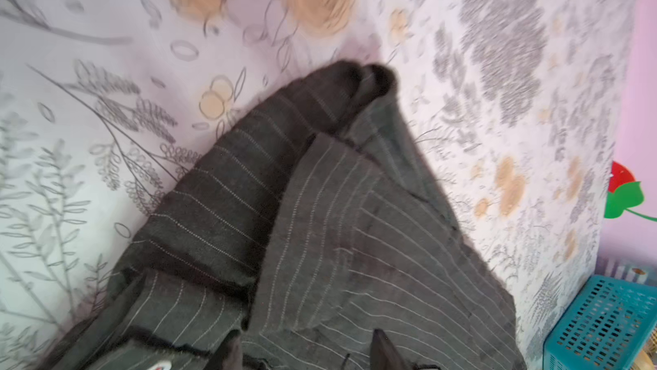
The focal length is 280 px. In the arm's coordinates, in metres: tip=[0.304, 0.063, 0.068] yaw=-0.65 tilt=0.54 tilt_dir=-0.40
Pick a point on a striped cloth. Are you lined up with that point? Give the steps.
Striped cloth: pixel (302, 243)
Where the gripper would land: (264, 279)
Error right in the image ≈ 0.021 m
Error up in the image ≈ 0.010 m
Image right, in the arm's axes = (cos(yaw), sin(yaw)) = (cos(-0.65), sin(-0.65)) = (0.796, -0.605)
Image up, in the arm's axes = (-sin(yaw), cos(yaw)) = (0.605, 0.796)
Move = error right × image right + error up × image up = 0.021 × (0.796, -0.605) + 0.010 × (0.605, 0.796) = (0.023, -0.005) m
Target = tip + move = (0.304, 0.063) + (0.023, -0.005) = (0.327, 0.058) m
Length of the move = √(0.023² + (-0.005)²) = 0.024 m
Lined up (within 0.02 m)? 0.024 ≥ 0.02, so no
